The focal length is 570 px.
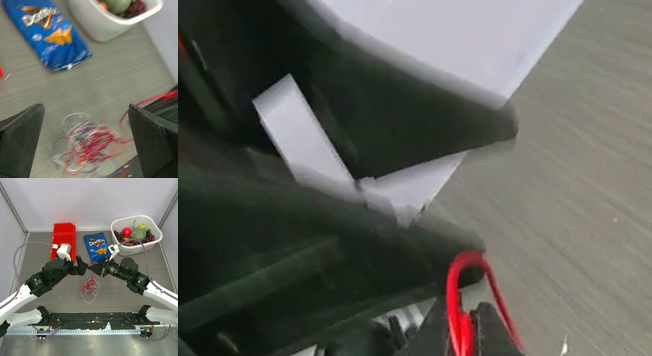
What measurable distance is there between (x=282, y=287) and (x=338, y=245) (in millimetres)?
21

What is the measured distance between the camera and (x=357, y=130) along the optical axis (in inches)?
9.17

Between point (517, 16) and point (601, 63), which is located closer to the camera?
point (601, 63)

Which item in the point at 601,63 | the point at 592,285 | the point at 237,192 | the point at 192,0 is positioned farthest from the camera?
the point at 601,63

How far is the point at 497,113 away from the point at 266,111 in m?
0.53

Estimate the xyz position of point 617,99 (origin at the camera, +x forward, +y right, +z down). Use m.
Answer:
(0.571, 0.208, -0.081)

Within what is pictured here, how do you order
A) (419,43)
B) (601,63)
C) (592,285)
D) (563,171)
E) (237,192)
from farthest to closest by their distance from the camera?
(419,43), (601,63), (563,171), (592,285), (237,192)

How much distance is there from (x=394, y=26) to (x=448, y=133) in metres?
0.51

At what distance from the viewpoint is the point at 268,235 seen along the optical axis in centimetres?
14.1

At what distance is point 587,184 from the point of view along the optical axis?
542 millimetres

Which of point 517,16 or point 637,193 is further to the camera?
point 517,16

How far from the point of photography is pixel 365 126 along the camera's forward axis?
23.1 centimetres

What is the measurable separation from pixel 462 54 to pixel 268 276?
636 mm

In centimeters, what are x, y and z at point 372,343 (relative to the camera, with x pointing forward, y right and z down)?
(48.1, -3.6, 14.3)

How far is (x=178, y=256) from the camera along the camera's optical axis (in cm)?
14.9

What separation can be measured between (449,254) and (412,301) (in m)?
0.02

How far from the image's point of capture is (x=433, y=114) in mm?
222

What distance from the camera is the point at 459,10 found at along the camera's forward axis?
724mm

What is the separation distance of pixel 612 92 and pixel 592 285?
214mm

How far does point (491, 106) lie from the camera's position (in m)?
0.22

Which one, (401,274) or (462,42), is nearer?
(401,274)

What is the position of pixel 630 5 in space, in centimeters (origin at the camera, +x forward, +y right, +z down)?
(63.0, 24.1, -19.2)

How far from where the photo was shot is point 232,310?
0.493 feet
